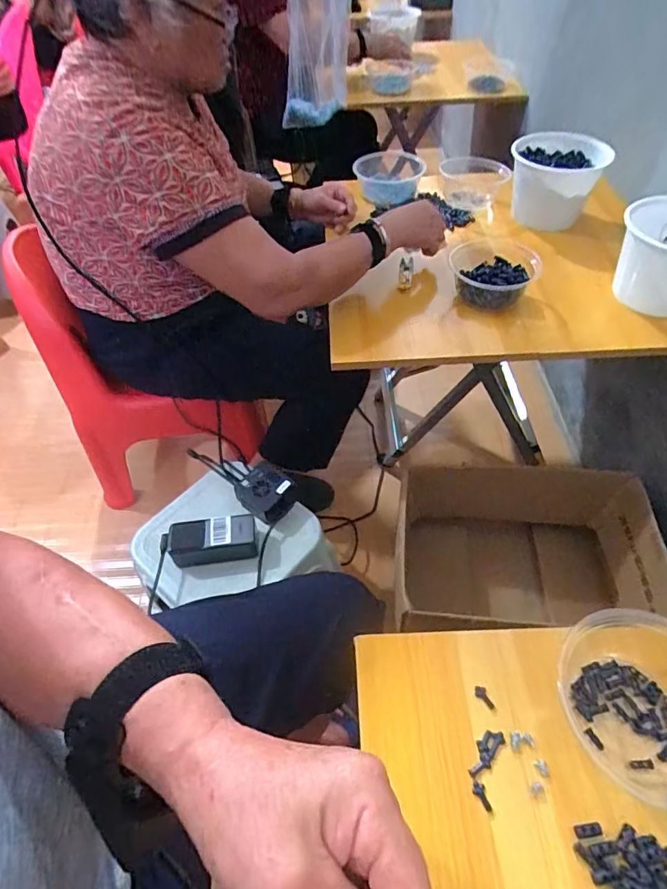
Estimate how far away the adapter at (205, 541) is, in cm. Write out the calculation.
Edge pixels: (165, 549), (257, 537)
Actual span ≈ 14.5 cm
Span in the image = √((257 - 165)² + (549 - 537)²) = 93 px
Focal length ≈ 500 px
Depth = focal length · actual span / span in the image = 500 · 14.5 / 93 = 78.0 cm
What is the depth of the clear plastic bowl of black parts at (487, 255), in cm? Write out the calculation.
Edge pixels: (449, 265), (541, 265)
Actual span ≈ 14.8 cm
Span in the image = 541 - 449 = 92 px
Depth = focal length · actual span / span in the image = 500 · 14.8 / 92 = 80.4 cm
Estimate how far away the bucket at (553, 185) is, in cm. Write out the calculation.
Edge pixels: (511, 155), (615, 155)
Actual span ≈ 19.2 cm
Span in the image = 615 - 511 = 104 px
Depth = focal length · actual span / span in the image = 500 · 19.2 / 104 = 92.3 cm
